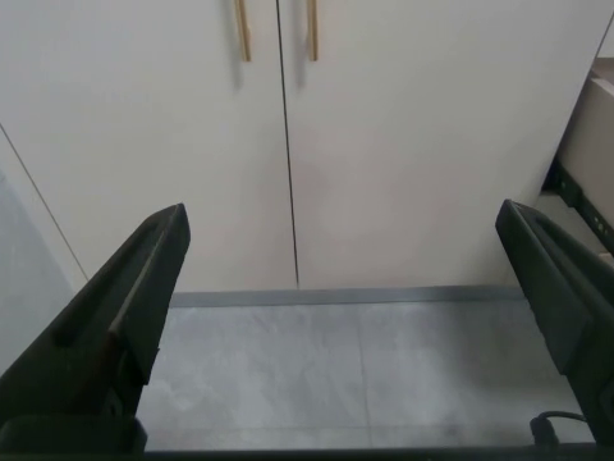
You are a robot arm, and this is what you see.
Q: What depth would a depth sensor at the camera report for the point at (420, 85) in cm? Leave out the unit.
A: 56.7
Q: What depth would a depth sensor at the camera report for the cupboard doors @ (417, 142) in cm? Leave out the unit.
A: 62.6
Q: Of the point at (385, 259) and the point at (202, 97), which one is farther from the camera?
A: point at (385, 259)
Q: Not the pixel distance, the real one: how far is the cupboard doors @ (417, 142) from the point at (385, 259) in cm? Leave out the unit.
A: 24.9
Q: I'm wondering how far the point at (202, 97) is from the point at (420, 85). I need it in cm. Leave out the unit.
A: 29.6
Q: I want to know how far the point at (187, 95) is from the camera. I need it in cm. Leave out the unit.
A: 56.8
